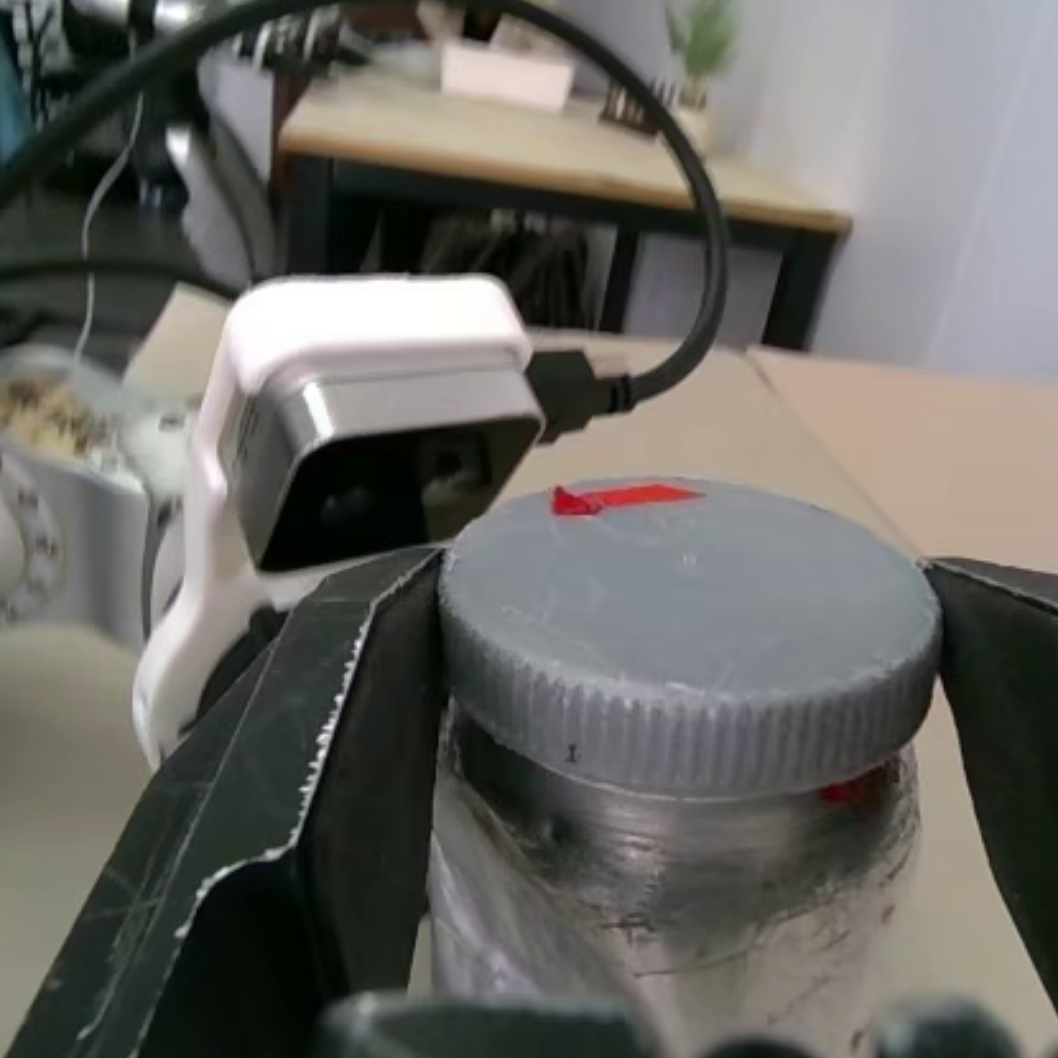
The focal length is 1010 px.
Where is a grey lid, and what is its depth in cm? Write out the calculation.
Location: (730, 641)
Opposite edges: (444, 638), (939, 638)
Size in the image = 939 - 444 = 495 px
Physical size ≈ 4.5 cm
Depth = focal length * physical size / size in the image = 1010 * 4.5 / 495 = 9.2 cm
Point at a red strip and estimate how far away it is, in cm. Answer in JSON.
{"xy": [628, 495], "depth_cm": 12.2}
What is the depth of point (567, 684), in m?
0.080
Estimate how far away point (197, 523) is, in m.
0.157
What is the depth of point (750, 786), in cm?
8.1
